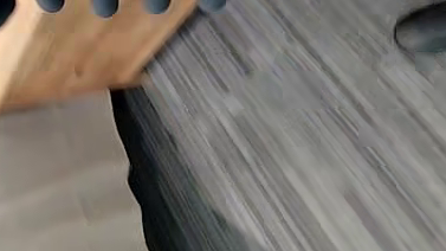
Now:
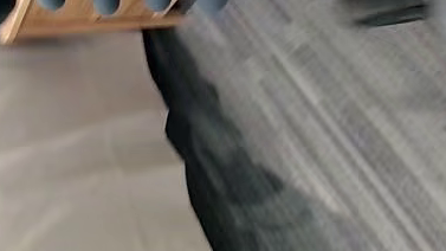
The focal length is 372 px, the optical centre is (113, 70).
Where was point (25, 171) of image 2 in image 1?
[4, 224]
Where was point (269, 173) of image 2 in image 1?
[216, 215]
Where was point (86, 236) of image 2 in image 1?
out of view
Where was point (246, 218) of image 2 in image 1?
out of view
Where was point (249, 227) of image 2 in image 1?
out of view
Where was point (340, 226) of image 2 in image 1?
out of view
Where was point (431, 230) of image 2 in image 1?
out of view
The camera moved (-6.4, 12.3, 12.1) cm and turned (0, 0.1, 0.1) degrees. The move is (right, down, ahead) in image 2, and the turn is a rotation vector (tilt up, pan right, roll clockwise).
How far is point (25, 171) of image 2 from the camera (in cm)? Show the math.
In image 1: (4, 224)
Lens distortion: small
Corrected for the turn = (4, 224) rotated by (0, -0.1, -0.1) degrees = (4, 224)
Shift in y = 224 - 171 = 53 px
Pixels from centre = 224 - 70 = 154 px
Depth = (focal length * move down - pixels from centre * move ahead) / shift = (372 * 12.3 - 154 * 12.1) / 53 = (4575.6 - 1863.4) / 53 = 2712.2 / 53 = 51.2 cm
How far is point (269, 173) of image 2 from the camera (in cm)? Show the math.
In image 1: (216, 215)
Lens distortion: small
Corrected for the turn = (216, 215) rotated by (0, -0.1, -0.1) degrees = (216, 215)
Shift in x = 216 - 269 = -53 px
Pixels from centre = 216 - 113 = 103 px
Depth = (focal length * move right - pixels from centre * move ahead) / shift = (372 * (-6.4) - 103 * 12.1) / (-53) = (-2380.8 - 1246.3) / (-53) = -3627.1 / (-53) = 68.4 cm
